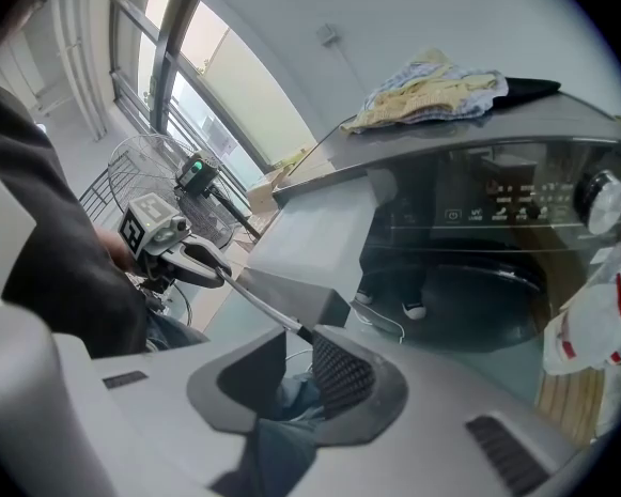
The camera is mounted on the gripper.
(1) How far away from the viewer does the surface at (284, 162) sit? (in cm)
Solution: 158.1 centimeters
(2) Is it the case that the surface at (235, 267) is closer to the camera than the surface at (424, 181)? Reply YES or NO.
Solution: NO
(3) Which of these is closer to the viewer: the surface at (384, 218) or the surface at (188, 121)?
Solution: the surface at (384, 218)
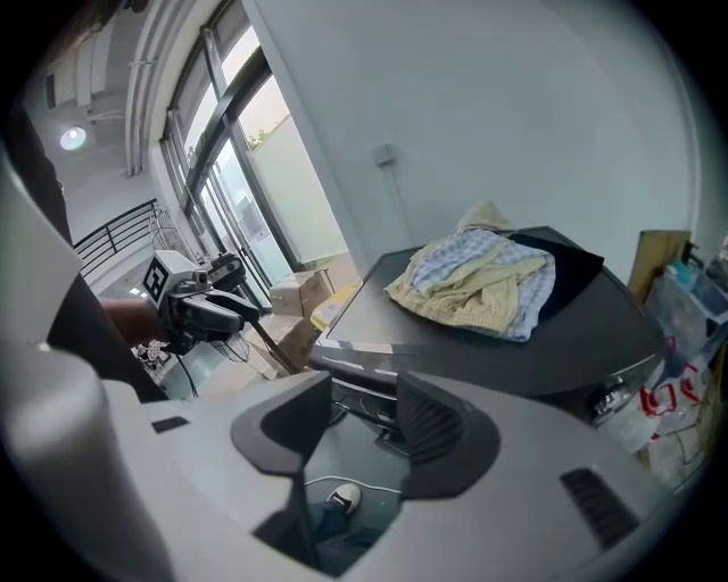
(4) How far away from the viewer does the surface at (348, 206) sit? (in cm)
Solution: 88.0 centimeters
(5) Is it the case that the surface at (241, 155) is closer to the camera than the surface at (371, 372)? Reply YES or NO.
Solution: NO
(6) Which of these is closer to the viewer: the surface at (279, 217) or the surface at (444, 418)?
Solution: the surface at (444, 418)
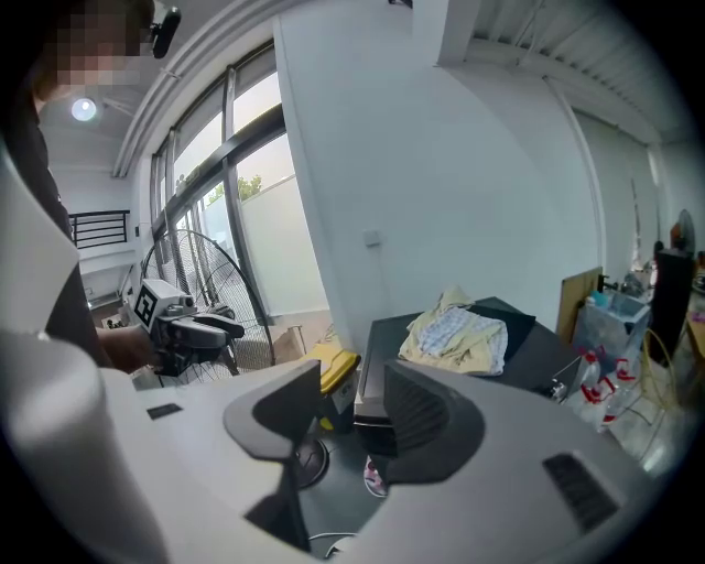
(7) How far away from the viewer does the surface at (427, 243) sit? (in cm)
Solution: 87.8 centimeters
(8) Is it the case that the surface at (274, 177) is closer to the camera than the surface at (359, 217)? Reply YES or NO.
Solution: NO
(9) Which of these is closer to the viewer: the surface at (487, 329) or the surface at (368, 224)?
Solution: the surface at (487, 329)
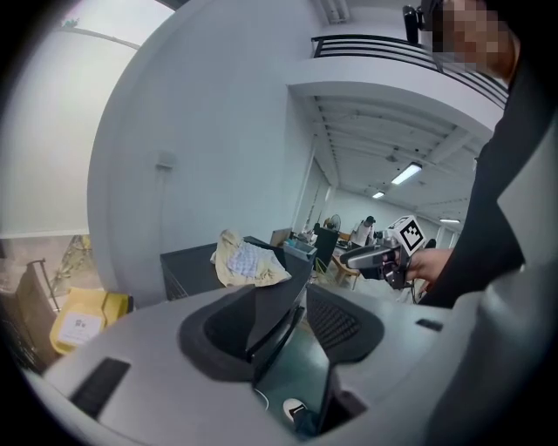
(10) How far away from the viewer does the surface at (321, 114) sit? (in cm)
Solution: 167.9 centimeters
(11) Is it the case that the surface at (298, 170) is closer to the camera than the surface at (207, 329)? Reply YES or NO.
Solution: NO
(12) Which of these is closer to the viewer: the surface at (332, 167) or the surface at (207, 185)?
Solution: the surface at (207, 185)
